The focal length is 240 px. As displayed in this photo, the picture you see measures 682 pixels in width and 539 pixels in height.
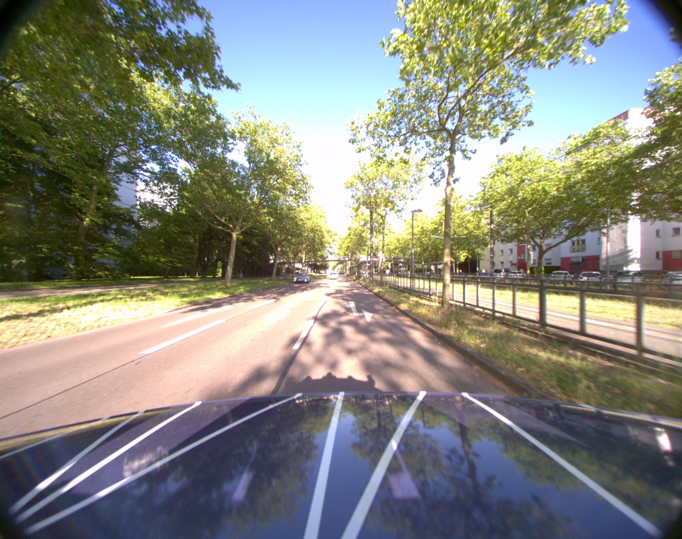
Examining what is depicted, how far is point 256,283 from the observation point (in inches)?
1001

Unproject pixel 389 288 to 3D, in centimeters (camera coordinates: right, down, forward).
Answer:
(335, 115, 1701)

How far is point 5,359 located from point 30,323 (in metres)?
2.99

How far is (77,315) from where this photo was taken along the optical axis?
8.22 metres

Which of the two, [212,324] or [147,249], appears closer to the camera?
[212,324]

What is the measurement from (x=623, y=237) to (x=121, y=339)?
48.5 m

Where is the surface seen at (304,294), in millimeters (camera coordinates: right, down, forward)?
(-2742, 1616, 17119)

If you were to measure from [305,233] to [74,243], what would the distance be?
22.2m

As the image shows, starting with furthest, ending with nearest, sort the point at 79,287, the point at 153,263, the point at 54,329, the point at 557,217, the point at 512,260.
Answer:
the point at 512,260 > the point at 557,217 > the point at 153,263 > the point at 79,287 > the point at 54,329

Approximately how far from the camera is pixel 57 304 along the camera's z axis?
8883mm

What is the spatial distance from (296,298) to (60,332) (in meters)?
9.73

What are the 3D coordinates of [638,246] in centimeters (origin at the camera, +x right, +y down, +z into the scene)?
(3687, -318, 2980)

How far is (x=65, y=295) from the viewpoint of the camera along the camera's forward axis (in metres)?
11.6

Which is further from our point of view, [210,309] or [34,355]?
[210,309]

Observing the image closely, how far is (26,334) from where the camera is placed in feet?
20.8

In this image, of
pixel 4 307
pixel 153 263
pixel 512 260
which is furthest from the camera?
pixel 512 260

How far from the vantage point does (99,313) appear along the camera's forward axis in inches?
338

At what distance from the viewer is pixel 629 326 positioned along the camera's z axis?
6.56 meters

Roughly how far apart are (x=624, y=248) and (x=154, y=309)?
48378 millimetres

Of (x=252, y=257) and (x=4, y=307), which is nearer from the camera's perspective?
(x=4, y=307)

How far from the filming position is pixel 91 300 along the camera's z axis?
9988mm

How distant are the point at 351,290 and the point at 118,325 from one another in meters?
14.1

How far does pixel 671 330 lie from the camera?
6.02 m
